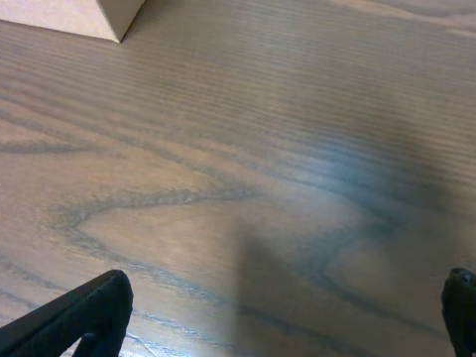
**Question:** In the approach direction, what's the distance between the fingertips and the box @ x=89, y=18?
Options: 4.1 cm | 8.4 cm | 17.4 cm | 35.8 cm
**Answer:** 17.4 cm

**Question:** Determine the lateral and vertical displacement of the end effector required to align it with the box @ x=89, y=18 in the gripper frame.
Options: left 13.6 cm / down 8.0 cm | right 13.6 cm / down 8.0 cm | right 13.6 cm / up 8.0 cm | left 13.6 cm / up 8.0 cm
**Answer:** left 13.6 cm / up 8.0 cm

